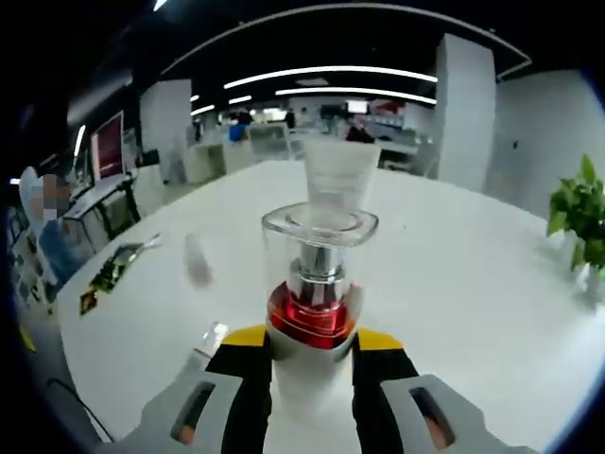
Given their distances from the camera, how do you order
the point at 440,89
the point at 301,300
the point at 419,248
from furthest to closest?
1. the point at 440,89
2. the point at 419,248
3. the point at 301,300

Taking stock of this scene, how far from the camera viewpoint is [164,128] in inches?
110.29

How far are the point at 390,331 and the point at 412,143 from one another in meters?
3.91

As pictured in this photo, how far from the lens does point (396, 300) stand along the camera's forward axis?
0.24 metres

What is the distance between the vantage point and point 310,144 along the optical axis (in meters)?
0.14

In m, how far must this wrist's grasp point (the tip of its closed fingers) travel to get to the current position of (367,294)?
0.14

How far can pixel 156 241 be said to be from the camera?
1.152ft

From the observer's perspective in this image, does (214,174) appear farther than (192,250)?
Yes

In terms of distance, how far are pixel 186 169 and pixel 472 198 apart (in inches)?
152.18

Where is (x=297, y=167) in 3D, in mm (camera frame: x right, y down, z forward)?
(-76, -311, 869)

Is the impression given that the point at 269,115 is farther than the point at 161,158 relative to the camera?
Yes

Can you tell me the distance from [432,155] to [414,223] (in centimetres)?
154.3

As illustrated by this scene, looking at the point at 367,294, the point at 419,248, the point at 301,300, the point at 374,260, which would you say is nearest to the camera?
the point at 301,300

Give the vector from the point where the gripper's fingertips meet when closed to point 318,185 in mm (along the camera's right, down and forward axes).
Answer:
(-8, -95, 27)

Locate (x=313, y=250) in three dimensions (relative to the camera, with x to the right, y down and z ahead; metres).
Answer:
(0.000, 0.005, 0.072)

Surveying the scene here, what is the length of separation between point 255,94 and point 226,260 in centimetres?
518.4

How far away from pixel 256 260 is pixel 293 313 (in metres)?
0.25

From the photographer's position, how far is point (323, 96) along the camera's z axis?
3.76m

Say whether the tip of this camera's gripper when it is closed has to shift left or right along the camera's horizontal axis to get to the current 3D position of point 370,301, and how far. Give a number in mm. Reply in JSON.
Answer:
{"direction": "right", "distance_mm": 61}

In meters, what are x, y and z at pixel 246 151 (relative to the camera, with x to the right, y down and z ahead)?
(-0.899, -1.125, 2.384)

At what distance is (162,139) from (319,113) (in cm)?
351.8

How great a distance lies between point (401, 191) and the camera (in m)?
0.63

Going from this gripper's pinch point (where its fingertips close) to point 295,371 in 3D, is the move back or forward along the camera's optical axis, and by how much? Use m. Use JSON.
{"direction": "back", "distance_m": 0.045}

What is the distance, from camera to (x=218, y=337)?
0.19m

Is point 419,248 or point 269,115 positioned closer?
point 419,248

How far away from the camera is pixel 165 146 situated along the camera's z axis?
300.4cm

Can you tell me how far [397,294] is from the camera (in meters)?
0.25
